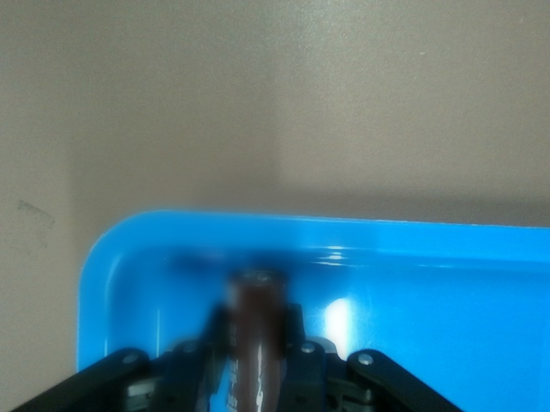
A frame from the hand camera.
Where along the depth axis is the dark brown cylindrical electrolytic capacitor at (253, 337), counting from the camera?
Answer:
14.0 cm
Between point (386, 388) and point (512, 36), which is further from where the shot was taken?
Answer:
Point (512, 36)
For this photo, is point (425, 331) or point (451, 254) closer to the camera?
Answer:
Point (451, 254)
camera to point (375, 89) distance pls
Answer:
16.5 cm
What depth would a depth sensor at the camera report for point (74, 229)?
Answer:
16.6 cm
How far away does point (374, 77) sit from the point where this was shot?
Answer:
16.5 cm
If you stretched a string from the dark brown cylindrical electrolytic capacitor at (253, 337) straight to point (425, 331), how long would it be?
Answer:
9.1 cm
